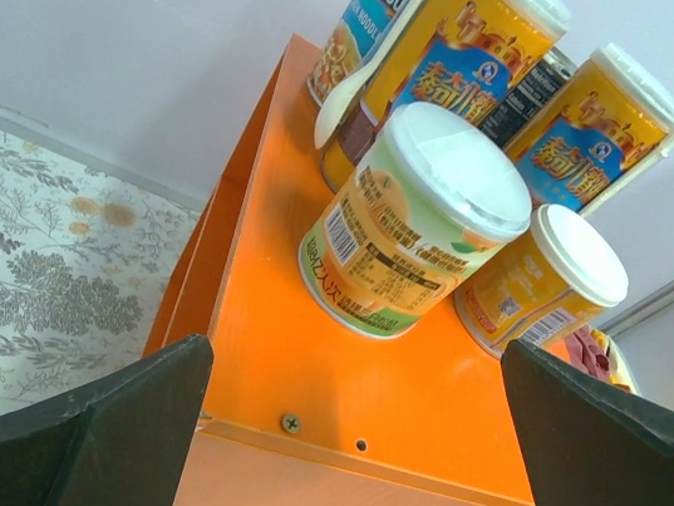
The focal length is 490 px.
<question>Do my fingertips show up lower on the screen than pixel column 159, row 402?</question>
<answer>No.</answer>
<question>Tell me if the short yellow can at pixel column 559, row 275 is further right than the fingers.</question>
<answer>yes</answer>
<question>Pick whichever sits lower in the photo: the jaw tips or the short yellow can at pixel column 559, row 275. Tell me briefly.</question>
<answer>The jaw tips are lower in the photo.</answer>
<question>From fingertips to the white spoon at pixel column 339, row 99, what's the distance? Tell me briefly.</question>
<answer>Around 17.4 centimeters, I'd say.</answer>
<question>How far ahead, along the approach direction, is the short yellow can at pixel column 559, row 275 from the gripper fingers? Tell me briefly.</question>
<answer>8.0 centimeters from the fingertips.</answer>
